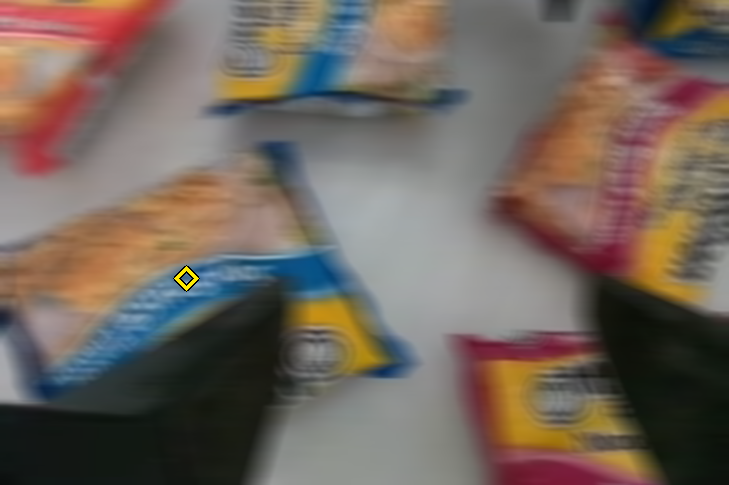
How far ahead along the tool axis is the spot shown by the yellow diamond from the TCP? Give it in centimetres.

8 cm

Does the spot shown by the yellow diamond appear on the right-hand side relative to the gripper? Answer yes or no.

No

